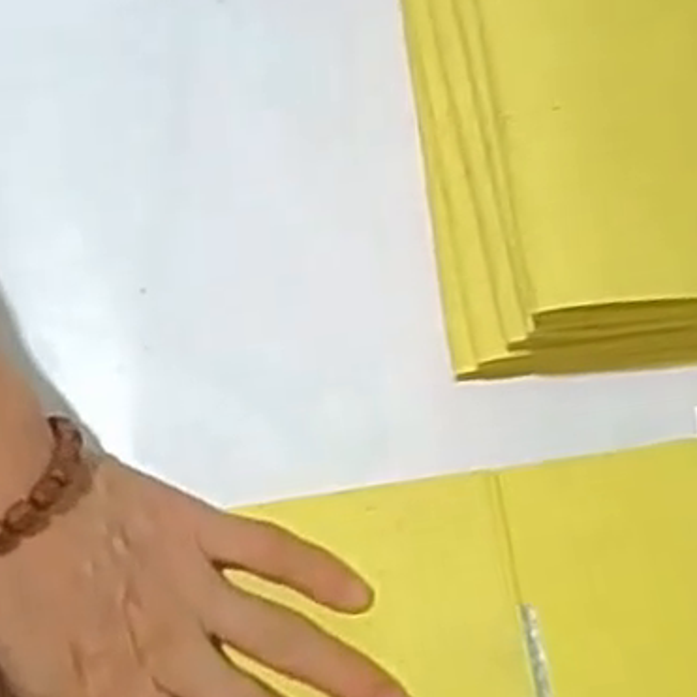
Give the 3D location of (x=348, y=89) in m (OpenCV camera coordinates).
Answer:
(0.000, -0.093, 0.465)

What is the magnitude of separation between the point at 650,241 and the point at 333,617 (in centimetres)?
14.8

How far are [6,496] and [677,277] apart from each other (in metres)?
0.205

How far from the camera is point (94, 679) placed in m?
0.361

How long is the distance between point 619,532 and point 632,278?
0.286ft

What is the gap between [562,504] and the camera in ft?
1.404

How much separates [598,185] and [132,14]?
182mm

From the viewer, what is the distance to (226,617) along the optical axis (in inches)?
15.19

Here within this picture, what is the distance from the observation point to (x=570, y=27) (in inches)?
16.74

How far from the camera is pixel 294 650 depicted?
392mm

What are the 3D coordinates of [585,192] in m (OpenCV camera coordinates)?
(0.073, -0.049, 0.412)

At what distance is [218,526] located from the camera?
0.390 m

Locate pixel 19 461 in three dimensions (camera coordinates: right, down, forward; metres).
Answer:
(-0.090, 0.031, 0.348)

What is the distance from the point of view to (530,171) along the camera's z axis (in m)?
0.420

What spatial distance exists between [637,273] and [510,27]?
0.096m

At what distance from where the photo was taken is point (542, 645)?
41.7 centimetres

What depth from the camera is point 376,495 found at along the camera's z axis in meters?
0.409

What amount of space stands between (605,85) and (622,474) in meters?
0.124
